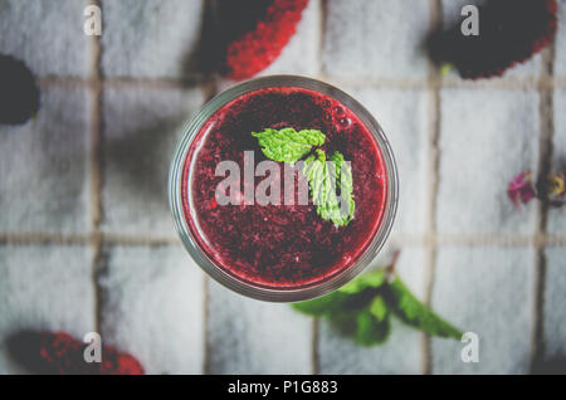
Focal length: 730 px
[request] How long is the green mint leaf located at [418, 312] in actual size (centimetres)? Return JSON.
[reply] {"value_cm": 3.6}
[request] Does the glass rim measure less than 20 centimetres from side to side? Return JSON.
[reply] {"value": true}
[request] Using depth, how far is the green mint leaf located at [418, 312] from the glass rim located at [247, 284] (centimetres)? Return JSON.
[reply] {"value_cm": 7.8}
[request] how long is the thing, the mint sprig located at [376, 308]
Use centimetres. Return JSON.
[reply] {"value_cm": 7.1}
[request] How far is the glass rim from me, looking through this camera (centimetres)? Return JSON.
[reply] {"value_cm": 27.1}
